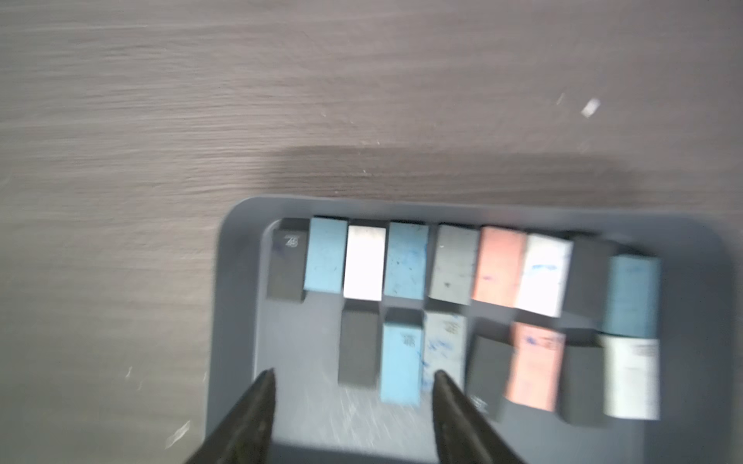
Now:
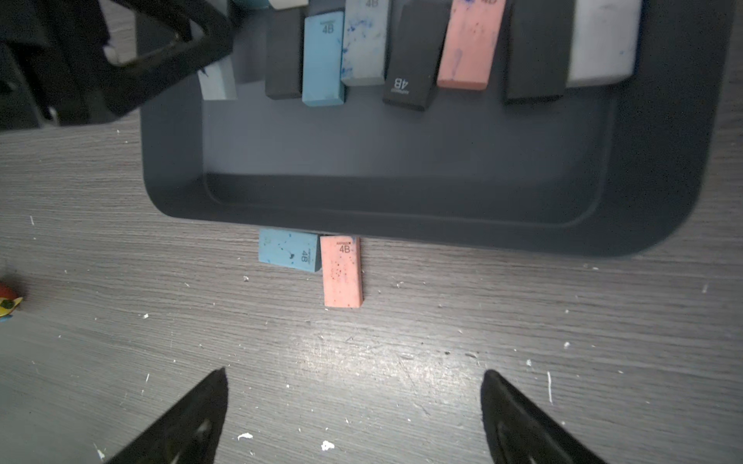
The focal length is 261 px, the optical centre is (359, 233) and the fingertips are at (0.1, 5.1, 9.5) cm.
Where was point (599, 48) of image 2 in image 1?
[633, 397]
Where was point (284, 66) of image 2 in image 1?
[360, 362]
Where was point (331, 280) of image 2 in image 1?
out of view
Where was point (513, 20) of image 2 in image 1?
[567, 366]
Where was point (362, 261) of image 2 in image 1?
out of view
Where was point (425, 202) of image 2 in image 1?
out of view
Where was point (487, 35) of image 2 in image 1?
[548, 373]
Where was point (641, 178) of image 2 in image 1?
out of view
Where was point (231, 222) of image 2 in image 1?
out of view
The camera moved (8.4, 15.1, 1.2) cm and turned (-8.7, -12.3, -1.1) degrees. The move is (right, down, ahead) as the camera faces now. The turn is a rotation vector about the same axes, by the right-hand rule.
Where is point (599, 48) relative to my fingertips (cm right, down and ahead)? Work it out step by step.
Same point in image 1: (633, 397)
Lens distortion: small
With the camera's turn undone = (633, 397) rotated by (8.7, 12.3, 1.1) degrees = (744, 391)
Parallax in y = 391 - 48 = 343 px
Pixels from centre = 391 - 233 = 158 px
Depth = (focal length * move down - pixels from centre * move ahead) / parallax = (261 * 15.1 - 158 * 1.2) / 343 = (3941.1 - 189.6) / 343 = 3751.5 / 343 = 10.9 cm
Right of the camera ~ 10.1 cm
Down from the camera ~ -7.2 cm
Offset = (right, down, depth) - fingertips = (10.1, -7.2, 10.9) - (0.1, 5.1, 9.5) = (10.0, -12.3, 1.4) cm
Between the fingers? no
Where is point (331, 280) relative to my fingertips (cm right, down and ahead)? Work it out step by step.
Same point in image 1: out of view, so can't triangulate
Estimated depth ~ 16.7 cm
Right of the camera ~ -1.8 cm
Down from the camera ~ 2.8 cm
Offset = (right, down, depth) - fingertips = (-1.8, 2.8, 16.7) - (0.1, 5.1, 9.5) = (-1.9, -2.3, 7.2) cm
Between the fingers? no
